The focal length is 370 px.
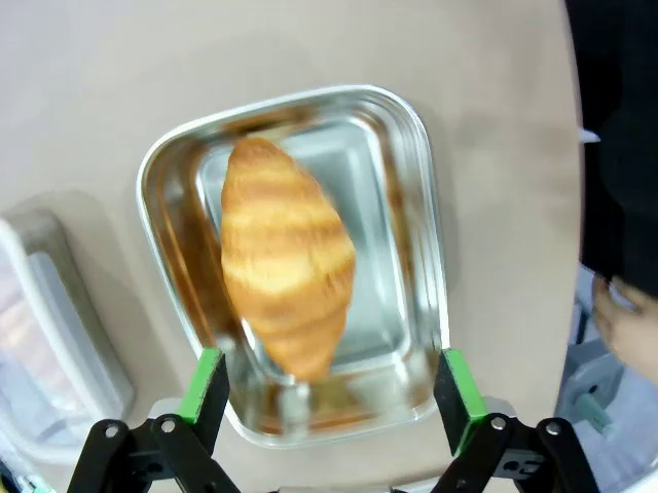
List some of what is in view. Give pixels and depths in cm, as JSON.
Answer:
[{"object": "golden croissant", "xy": [286, 267], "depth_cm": 16.8}, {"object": "open steel container", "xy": [411, 154], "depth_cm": 15.7}]

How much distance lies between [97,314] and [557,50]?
14.08 inches

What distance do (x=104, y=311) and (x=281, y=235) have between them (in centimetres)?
15.7

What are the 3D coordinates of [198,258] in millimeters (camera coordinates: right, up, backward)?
(-70, -3, -190)

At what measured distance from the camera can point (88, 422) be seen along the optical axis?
0.767 feet

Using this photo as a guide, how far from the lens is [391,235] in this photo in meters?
0.209

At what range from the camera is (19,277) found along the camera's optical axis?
0.152 m

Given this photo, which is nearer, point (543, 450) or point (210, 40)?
point (543, 450)

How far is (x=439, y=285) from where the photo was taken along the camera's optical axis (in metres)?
0.168

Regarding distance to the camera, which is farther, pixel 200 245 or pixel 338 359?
pixel 338 359

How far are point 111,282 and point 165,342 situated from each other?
0.055 m

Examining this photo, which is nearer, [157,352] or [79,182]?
[79,182]

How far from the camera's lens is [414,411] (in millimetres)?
195

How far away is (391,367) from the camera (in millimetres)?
229

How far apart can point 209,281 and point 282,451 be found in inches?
6.61

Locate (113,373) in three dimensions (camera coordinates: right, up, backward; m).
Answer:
(-0.151, -0.084, -0.219)

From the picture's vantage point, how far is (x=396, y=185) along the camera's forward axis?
0.188 meters

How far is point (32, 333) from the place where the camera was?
0.185m
